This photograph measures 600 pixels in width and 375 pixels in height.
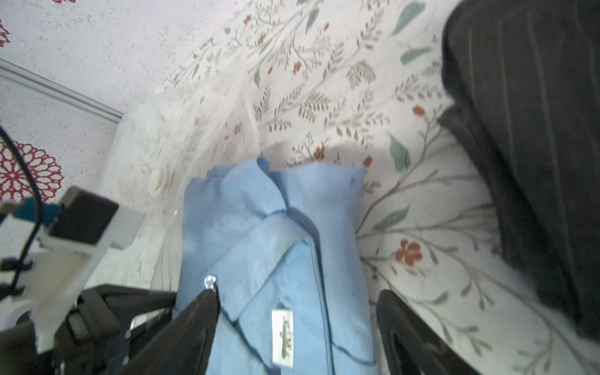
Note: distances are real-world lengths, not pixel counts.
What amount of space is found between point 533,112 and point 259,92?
0.259 m

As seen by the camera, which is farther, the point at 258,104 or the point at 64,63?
the point at 64,63

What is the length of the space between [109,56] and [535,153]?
30.03 inches

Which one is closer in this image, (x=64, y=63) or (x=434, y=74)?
(x=434, y=74)

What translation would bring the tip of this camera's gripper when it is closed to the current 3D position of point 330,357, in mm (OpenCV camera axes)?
(21, 54, 40)

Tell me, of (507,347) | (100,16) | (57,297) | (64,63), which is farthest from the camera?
(64,63)

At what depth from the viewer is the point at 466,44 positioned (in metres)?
0.105

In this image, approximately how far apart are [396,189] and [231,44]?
0.361m

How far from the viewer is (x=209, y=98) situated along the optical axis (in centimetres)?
36.3

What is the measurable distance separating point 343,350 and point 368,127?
15.3 cm

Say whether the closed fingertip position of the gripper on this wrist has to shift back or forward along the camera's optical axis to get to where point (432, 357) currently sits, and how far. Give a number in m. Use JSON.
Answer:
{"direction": "back", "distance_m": 0.034}

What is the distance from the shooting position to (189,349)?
0.076 metres

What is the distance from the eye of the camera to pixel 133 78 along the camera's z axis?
58.3 centimetres

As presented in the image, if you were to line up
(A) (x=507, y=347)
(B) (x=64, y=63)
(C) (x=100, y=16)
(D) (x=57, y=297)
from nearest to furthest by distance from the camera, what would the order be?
(A) (x=507, y=347) < (D) (x=57, y=297) < (C) (x=100, y=16) < (B) (x=64, y=63)

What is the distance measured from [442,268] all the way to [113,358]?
23.9 cm

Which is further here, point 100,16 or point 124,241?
point 100,16

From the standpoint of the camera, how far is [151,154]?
1.507ft

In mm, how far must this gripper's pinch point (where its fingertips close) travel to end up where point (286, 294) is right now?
73

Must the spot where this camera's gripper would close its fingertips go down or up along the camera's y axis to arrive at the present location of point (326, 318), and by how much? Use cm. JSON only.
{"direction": "down", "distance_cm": 3.3}

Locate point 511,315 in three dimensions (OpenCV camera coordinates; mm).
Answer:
(111, 64, 108)

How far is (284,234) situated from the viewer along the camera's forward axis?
0.548 feet

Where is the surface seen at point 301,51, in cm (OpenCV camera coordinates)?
(0.5, -14.9, 25.3)

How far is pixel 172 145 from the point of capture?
406mm

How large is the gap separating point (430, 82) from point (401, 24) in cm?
6.5

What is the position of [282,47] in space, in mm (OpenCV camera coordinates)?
(-20, -168, 278)

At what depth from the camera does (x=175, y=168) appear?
0.373 meters

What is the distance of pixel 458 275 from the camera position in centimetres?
12.4
